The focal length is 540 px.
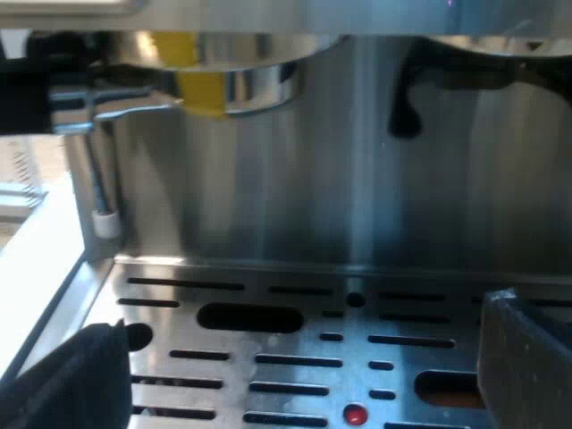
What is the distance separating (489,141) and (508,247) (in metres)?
0.066

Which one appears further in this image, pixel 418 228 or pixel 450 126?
pixel 418 228

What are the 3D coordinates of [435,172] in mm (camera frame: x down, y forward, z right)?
(-27, 277, 72)

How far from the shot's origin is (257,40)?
6.01 inches

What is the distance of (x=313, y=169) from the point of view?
0.281 metres

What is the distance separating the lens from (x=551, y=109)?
253 mm

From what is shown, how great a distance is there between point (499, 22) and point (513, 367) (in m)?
0.076

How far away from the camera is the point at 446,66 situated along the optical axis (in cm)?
22.4

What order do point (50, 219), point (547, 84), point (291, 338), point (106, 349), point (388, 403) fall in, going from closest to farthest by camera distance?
1. point (106, 349)
2. point (547, 84)
3. point (388, 403)
4. point (291, 338)
5. point (50, 219)

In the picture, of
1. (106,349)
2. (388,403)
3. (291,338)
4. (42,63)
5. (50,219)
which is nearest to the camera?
(106,349)

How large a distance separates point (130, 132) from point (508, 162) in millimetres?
189

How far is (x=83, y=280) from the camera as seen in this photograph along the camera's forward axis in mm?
317

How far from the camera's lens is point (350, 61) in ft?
0.817

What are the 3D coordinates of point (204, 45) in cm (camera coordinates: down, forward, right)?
(-4.9, 15.1, -2.5)

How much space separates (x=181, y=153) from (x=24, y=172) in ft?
0.470

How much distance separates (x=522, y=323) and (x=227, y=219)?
0.227 meters

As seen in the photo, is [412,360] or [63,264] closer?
[412,360]

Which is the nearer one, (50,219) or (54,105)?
(54,105)

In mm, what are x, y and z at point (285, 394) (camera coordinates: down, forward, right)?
(77, 249, -4)

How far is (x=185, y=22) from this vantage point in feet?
0.425

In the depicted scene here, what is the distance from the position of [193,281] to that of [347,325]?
0.298 feet

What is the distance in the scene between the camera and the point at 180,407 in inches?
9.62

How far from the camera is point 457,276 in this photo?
30.6cm
